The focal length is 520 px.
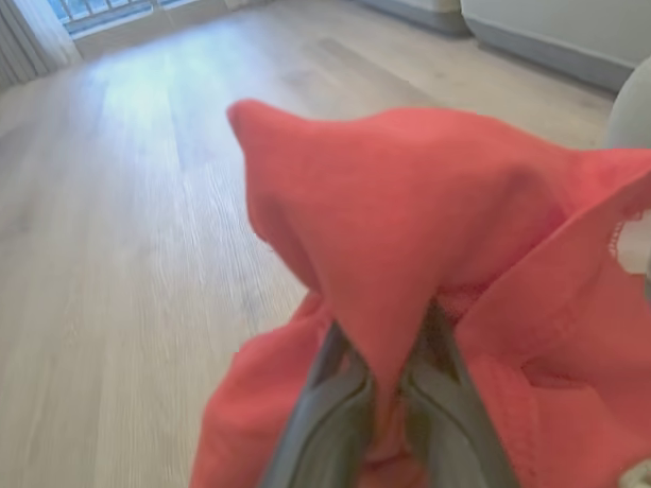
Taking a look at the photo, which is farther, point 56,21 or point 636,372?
point 56,21

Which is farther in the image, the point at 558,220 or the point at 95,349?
the point at 95,349

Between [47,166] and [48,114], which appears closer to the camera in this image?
[47,166]

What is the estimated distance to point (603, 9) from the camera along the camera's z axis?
1.04 meters

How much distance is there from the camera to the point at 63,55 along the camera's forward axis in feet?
10.85

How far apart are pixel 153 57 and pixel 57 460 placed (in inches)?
98.80

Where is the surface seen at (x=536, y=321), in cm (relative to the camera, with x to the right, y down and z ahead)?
(4.1, 1.6, 9.8)

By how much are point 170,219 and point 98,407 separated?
551 mm

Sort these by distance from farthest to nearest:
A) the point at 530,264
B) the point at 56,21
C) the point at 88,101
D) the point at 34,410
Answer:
the point at 56,21 > the point at 88,101 > the point at 34,410 > the point at 530,264

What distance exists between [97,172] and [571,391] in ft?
5.90

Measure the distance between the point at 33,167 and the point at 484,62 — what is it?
155.3cm

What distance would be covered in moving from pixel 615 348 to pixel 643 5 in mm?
1112

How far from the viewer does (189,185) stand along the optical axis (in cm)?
144.0

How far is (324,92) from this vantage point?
1.74 meters

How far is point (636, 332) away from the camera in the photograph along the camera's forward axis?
10.5cm

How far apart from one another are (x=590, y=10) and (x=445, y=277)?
1.25 meters

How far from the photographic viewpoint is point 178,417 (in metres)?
0.79

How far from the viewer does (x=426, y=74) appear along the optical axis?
64.45 inches

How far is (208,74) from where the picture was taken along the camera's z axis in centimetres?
231.5

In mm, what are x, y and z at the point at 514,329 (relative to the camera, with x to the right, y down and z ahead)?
(37, 17, 98)

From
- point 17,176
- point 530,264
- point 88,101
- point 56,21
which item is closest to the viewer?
point 530,264

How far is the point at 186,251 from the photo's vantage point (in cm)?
116.6

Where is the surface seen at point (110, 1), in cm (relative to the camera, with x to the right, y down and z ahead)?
(-131.9, -150.8, 343.3)
